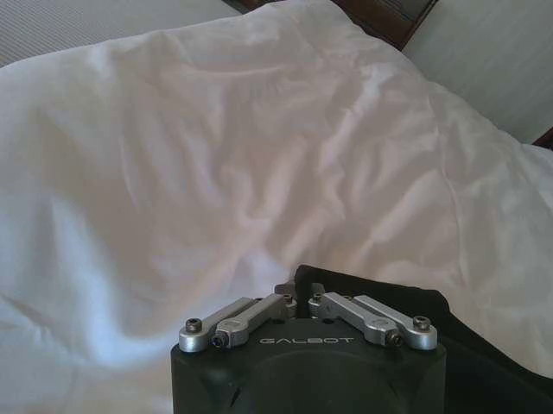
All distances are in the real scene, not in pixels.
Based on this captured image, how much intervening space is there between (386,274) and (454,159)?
0.46m

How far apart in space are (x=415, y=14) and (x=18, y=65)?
8.967 ft

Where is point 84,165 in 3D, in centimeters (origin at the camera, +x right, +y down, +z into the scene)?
(-12.1, -2.9, 21.3)

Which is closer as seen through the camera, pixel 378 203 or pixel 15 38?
pixel 378 203

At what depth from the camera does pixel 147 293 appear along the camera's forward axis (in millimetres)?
205

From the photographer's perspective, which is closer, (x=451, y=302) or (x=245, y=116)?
(x=451, y=302)

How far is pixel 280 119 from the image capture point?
1.433 feet

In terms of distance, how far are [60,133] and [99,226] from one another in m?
0.07

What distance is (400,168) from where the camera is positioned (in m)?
0.51

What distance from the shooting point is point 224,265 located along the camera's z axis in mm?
242

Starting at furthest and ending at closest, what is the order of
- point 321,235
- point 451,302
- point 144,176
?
point 451,302 > point 321,235 > point 144,176

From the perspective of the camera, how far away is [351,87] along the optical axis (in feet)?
2.22

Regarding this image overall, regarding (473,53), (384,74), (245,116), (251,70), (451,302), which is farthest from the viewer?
(473,53)

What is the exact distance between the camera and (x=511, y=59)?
9.002ft

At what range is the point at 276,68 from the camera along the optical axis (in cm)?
52.0

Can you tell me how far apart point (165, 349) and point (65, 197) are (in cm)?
10.4

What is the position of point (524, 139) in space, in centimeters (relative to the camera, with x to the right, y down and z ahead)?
(219.7, -63.9, 300.0)

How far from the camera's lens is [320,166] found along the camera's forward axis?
1.356ft

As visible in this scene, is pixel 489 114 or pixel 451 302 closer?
pixel 451 302

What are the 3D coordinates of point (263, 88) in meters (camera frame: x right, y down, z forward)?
(-0.018, -0.164, 0.455)

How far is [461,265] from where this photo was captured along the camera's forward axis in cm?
39.9

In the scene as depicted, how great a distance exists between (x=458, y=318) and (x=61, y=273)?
33.4 centimetres

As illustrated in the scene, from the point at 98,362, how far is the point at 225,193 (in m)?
0.16
